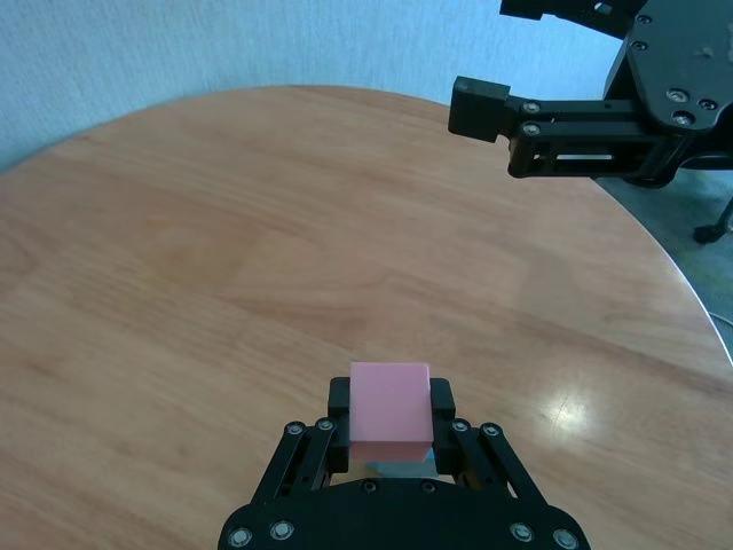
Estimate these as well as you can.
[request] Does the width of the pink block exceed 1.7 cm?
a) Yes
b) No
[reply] a)
